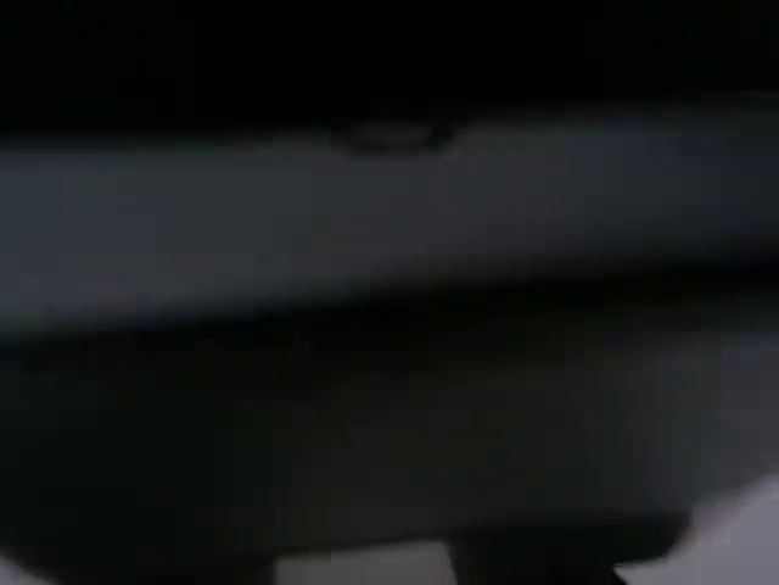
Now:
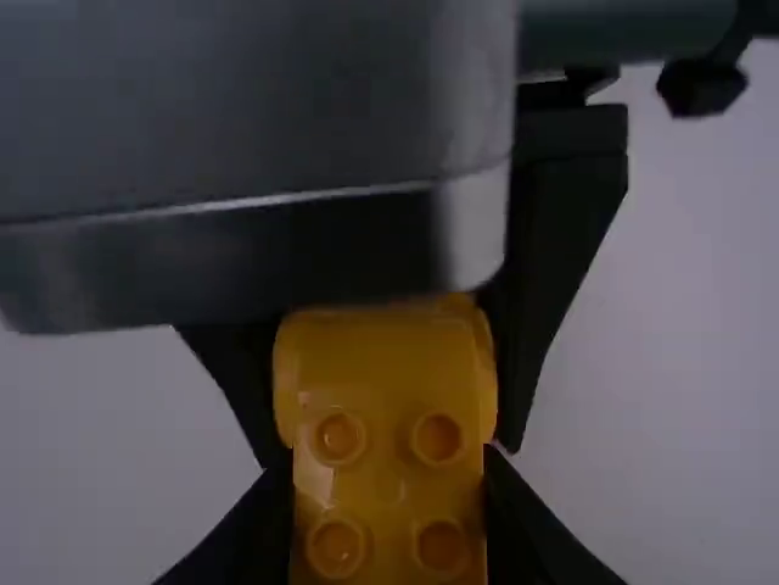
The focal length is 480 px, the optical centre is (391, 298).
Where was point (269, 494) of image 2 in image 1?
on the gripper
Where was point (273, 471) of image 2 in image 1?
on the gripper
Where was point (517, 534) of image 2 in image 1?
on the gripper
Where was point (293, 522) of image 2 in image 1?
on the gripper
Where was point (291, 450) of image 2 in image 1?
on the gripper
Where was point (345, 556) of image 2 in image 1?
out of view
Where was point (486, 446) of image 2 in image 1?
on the gripper
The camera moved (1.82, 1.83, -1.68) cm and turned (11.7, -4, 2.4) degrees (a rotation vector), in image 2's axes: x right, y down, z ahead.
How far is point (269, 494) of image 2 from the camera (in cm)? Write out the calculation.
Match in image 1: it moves with the camera, so can't triangulate
Estimated depth ~ 7.2 cm
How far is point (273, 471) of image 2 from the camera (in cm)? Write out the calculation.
Match in image 1: it moves with the camera, so can't triangulate
Estimated depth ~ 8.0 cm
